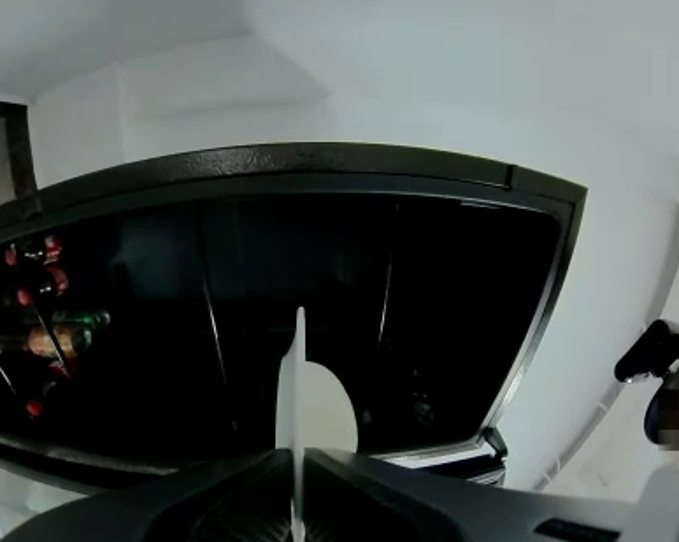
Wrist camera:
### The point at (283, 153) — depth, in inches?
That's 6.7 in.

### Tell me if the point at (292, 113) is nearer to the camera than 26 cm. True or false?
False.

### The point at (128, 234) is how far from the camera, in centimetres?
41.5 cm or so.

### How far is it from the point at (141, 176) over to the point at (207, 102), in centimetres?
It comes to 48.0 cm.

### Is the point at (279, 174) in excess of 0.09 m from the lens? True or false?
True.

